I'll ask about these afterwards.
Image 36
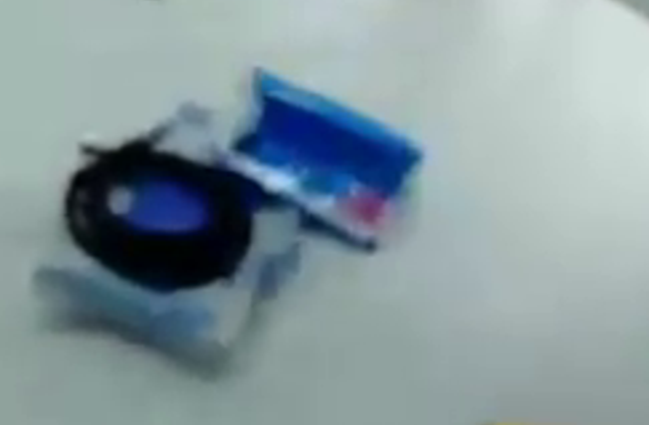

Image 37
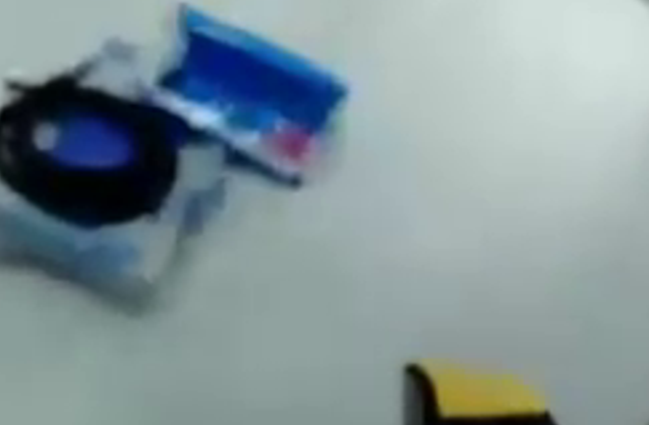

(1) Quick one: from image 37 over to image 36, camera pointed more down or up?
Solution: up
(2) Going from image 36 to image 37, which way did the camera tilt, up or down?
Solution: down
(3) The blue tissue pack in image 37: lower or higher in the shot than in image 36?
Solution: higher
